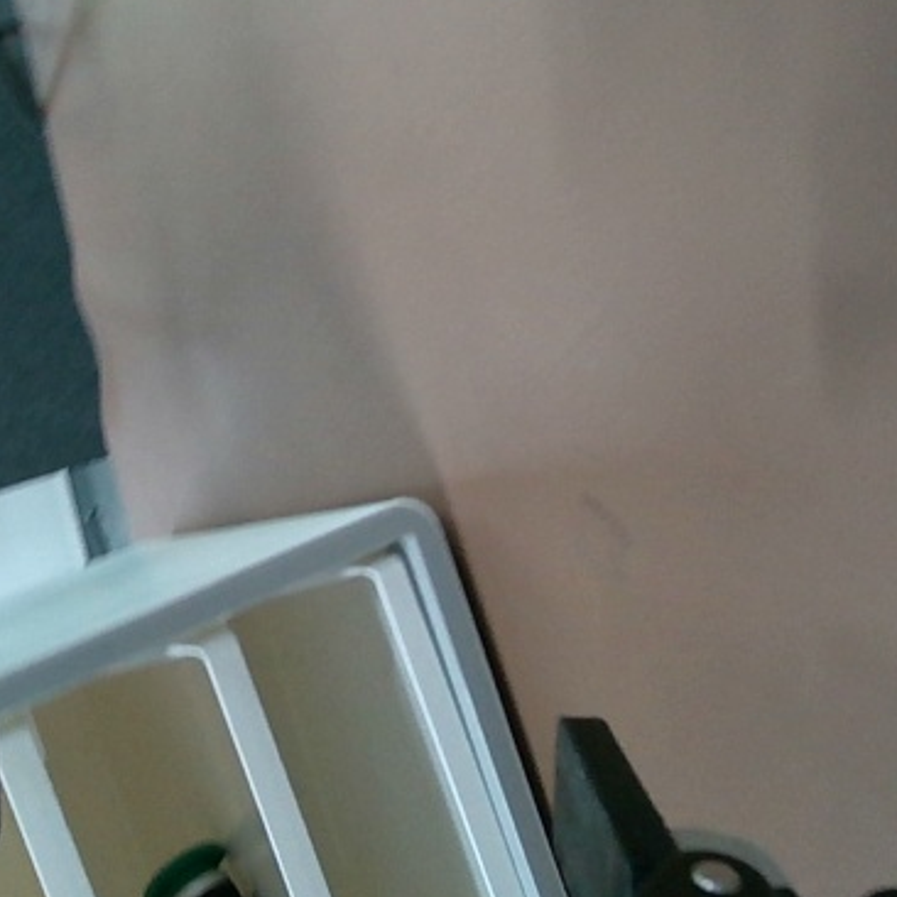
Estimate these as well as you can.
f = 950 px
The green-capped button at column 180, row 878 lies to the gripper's left.
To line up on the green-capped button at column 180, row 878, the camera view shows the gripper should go down.
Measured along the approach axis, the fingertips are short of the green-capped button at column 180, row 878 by 21.1 centimetres.
